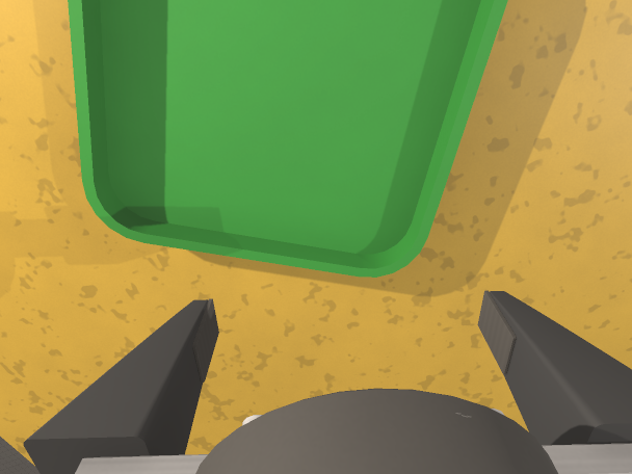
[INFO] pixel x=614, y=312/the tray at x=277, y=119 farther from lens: pixel x=614, y=312
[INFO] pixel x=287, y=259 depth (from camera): 0.183 meters
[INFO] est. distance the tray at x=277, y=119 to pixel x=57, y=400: 0.211 meters
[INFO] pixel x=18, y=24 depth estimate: 0.157 meters
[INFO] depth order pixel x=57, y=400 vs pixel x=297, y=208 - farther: pixel x=57, y=400
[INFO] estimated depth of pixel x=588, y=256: 0.200 meters
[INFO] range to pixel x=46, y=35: 0.159 meters
